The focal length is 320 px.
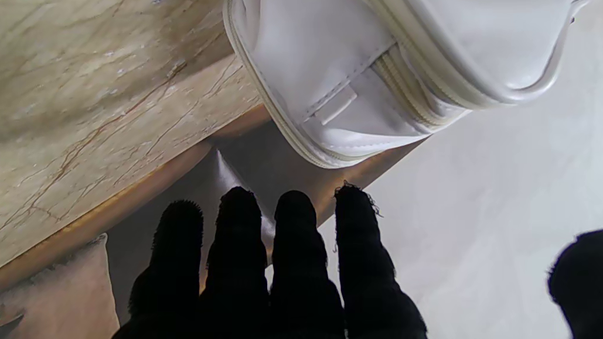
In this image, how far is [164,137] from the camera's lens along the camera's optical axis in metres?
0.37

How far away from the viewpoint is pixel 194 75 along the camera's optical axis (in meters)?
0.27

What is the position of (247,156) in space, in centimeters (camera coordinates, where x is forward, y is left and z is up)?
(52.9, 9.1, 2.3)

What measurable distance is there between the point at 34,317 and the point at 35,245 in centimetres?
9.7

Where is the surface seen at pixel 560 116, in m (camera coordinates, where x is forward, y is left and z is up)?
(0.667, -0.527, 0.109)

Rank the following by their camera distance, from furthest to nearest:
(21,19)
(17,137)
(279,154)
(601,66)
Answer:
(601,66)
(279,154)
(17,137)
(21,19)

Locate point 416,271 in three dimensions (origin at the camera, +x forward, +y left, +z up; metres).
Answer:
(0.525, -0.184, -0.164)

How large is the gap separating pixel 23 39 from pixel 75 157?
0.16 m

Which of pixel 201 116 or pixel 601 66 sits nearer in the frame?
pixel 201 116

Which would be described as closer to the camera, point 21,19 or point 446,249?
point 21,19

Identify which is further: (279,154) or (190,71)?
(279,154)

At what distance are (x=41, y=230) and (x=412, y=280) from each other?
53.2 cm

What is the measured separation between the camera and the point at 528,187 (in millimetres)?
611

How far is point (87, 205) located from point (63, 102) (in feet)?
0.93

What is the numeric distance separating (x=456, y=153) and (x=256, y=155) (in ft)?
1.21

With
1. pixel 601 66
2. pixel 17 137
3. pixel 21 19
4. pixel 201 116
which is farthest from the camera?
pixel 601 66

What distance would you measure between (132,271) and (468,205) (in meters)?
0.56

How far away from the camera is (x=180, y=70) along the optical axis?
0.25m

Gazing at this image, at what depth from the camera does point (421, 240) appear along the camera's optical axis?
1.775ft

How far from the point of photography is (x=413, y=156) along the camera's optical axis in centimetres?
58.1

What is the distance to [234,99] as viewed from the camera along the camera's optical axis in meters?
0.40

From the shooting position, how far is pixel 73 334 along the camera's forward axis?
417 mm

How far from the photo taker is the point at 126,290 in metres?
0.44
